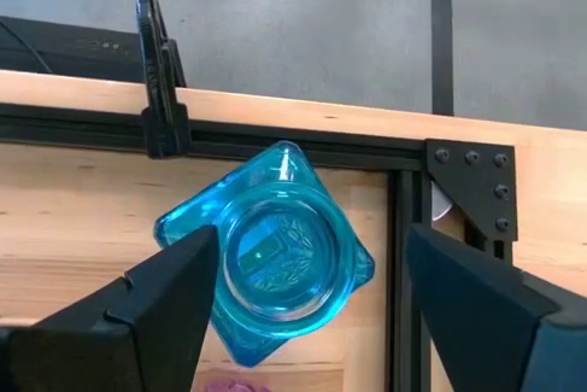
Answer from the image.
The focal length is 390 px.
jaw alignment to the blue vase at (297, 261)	4 mm to the left / 15 mm down.
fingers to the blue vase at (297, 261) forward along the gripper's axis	13 mm.
